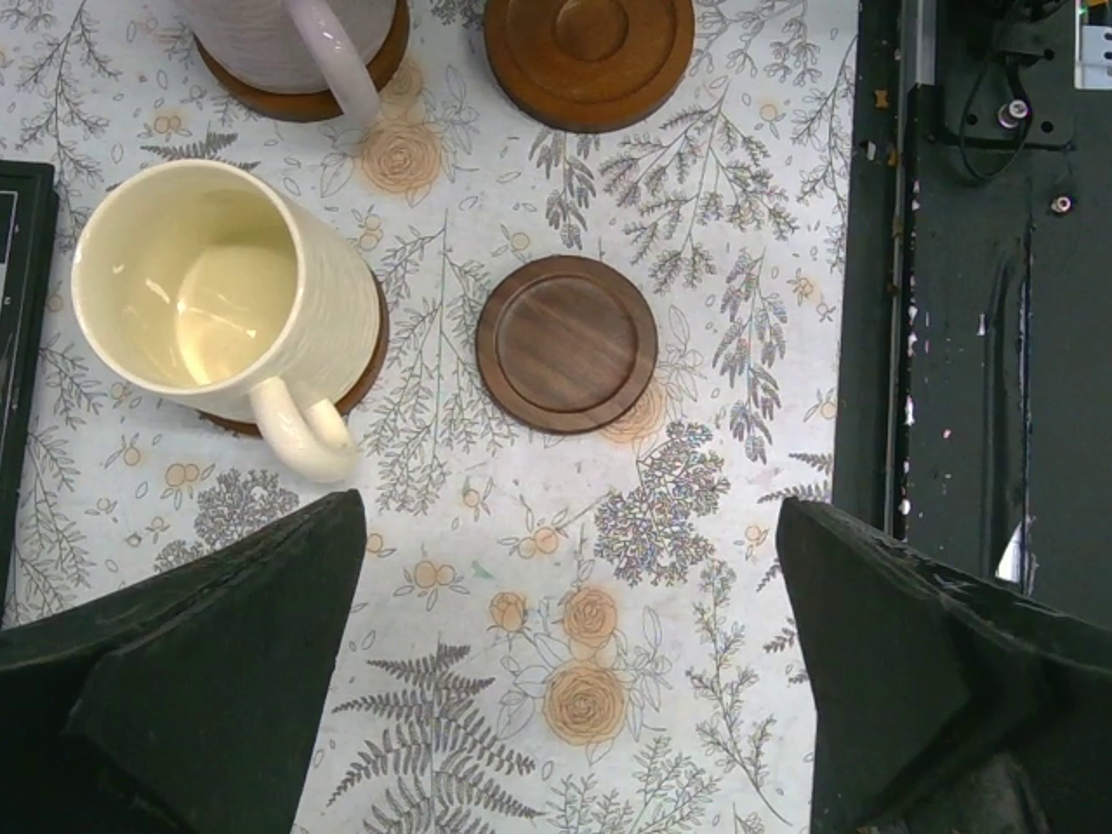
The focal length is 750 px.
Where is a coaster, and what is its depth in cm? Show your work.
Location: (565, 329)
Endpoints: (489, 299), (641, 390)
Span in the image = sqrt((641 - 489)^2 + (390 - 299)^2) = 177 px
Physical span ≈ 8.8 cm
Depth = focal length * physical span / span in the image = 750 * 8.8 / 177 = 37.3 cm
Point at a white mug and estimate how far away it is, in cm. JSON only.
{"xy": [223, 285], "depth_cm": 35.7}
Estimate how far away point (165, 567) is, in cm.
36.1
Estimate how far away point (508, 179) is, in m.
0.386
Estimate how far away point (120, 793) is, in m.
0.072
